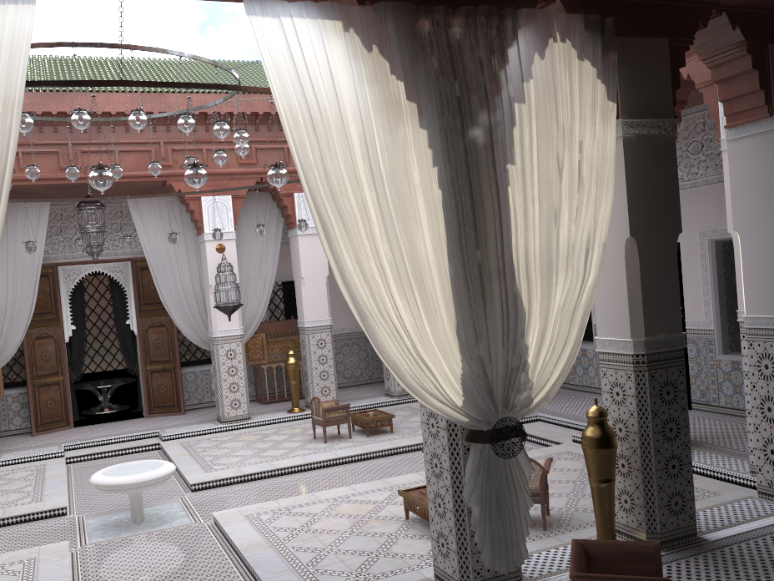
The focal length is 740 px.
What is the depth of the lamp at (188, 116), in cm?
328.1
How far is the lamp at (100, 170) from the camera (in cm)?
239.4
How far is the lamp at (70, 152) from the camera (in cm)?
428.5
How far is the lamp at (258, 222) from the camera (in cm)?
513.2
